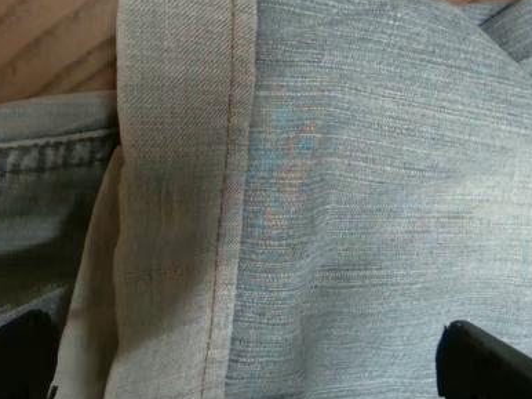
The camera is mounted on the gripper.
fingertip centering move for the denim near (x=387, y=177) (cm; positive means right and down) = 4.4, -1.1
L/R offset from the gripper to the paler hem near (x=175, y=135) (cm; positive means right) = -1.8
the paler hem near (x=175, y=135) vert. offset from the gripper axis, wrist cam (cm; positive means down) = -3.3
